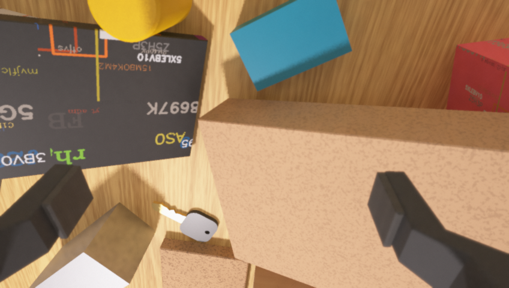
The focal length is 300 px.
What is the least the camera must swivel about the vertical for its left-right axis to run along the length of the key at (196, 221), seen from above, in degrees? 32
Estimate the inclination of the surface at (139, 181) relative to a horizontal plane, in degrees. 0
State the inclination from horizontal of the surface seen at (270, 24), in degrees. 0
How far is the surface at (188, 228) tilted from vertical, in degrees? 90
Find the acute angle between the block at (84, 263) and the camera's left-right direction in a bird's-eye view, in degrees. 40
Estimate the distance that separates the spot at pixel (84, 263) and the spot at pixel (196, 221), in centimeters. 8
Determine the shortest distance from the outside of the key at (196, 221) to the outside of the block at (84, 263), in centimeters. 2
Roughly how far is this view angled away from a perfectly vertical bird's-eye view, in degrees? 30
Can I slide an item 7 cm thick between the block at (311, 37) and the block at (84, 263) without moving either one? yes
